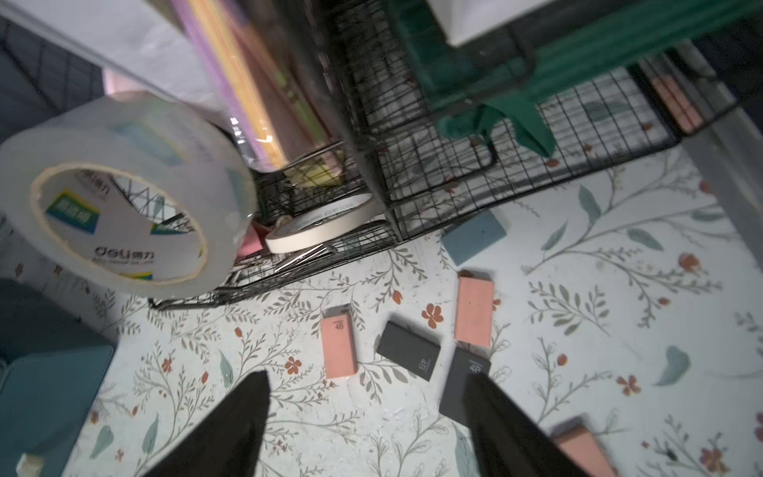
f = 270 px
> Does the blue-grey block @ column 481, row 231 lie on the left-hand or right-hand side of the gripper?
right
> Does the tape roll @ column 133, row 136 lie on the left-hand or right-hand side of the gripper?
left
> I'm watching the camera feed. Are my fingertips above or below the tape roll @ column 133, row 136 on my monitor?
Below.
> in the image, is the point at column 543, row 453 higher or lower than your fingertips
Lower.
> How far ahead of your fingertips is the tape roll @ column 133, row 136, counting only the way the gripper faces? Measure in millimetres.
73
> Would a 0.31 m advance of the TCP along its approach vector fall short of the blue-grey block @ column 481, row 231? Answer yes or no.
No.
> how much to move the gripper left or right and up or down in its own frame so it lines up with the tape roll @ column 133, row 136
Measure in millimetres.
117 left, 69 up
